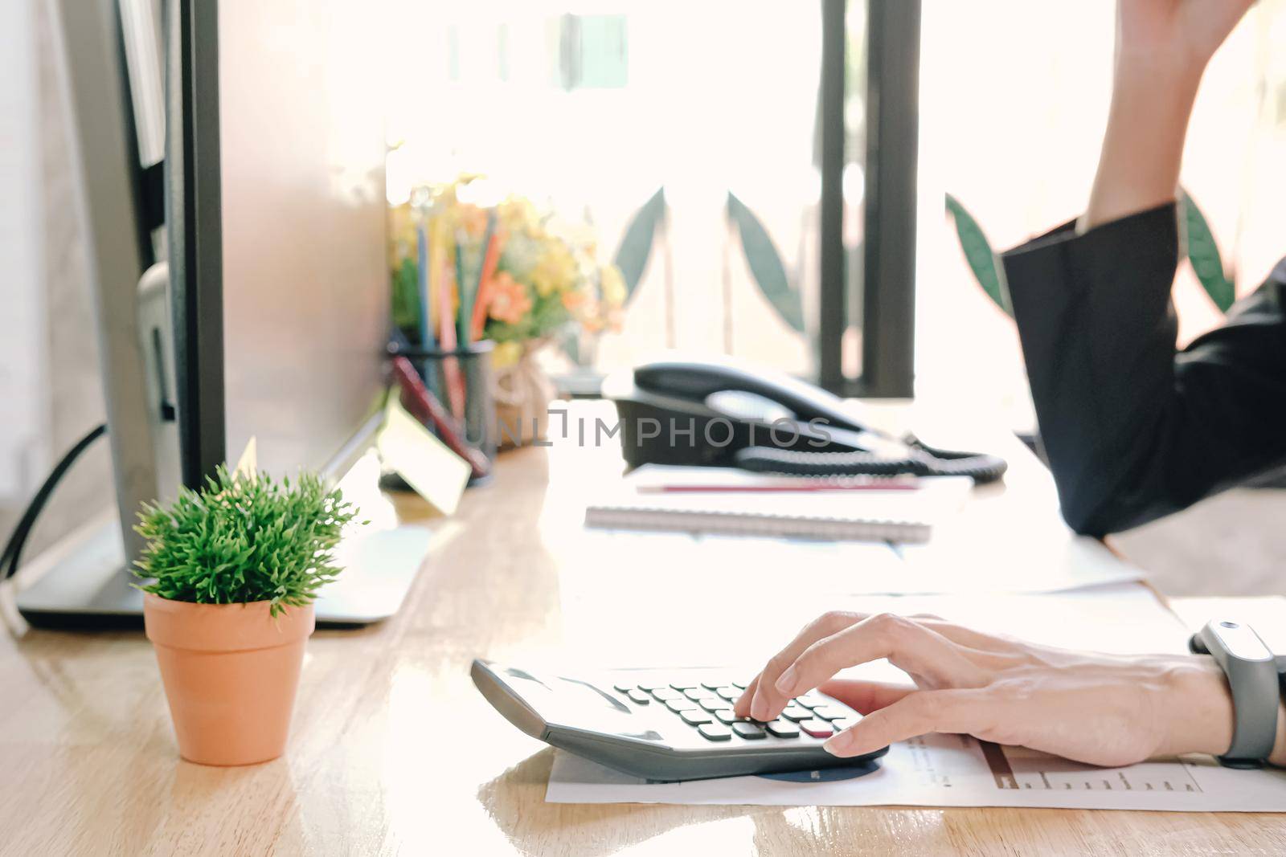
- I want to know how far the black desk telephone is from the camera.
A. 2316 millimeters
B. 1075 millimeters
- B. 1075 millimeters
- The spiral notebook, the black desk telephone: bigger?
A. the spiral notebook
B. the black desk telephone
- B. the black desk telephone
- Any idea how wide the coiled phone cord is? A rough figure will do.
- 12 millimeters
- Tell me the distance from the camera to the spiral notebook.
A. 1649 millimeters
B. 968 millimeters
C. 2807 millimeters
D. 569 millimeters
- B. 968 millimeters
